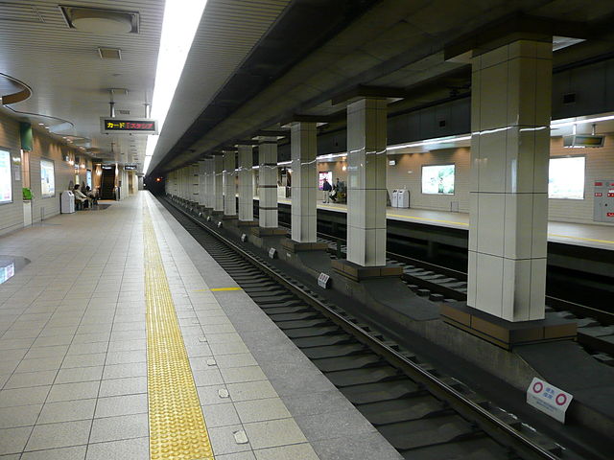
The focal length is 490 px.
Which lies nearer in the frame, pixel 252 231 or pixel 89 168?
pixel 252 231

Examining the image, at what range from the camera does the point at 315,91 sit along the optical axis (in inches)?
339

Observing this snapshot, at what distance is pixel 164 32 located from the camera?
6320 millimetres

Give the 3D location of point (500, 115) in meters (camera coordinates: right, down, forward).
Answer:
(1.86, -1.10, 4.75)

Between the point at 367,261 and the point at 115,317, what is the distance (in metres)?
3.88

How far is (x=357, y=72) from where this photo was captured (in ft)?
23.0

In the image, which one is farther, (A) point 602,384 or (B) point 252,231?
(B) point 252,231

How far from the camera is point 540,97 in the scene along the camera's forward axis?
4625mm

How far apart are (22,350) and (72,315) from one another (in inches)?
51.7

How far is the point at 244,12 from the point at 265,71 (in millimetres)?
2626

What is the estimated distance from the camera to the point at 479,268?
5098 millimetres

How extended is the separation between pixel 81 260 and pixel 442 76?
8.04 metres

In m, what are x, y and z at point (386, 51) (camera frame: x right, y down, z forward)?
(0.96, -2.16, 5.97)

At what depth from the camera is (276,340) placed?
5.31 metres

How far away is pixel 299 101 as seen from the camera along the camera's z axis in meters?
9.51

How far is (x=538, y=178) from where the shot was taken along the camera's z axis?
185 inches

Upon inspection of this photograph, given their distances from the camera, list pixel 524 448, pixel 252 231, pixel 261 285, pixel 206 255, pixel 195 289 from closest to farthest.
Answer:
pixel 524 448, pixel 195 289, pixel 261 285, pixel 206 255, pixel 252 231

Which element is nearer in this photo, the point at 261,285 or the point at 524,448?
the point at 524,448

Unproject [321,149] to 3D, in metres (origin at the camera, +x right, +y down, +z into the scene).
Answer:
(0.53, -2.87, 17.45)

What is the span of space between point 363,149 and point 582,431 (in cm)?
520

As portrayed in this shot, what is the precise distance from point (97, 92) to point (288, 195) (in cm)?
2885

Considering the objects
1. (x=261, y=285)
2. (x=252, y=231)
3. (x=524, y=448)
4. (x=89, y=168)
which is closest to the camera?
(x=524, y=448)

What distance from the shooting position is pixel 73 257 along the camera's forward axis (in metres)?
10.8
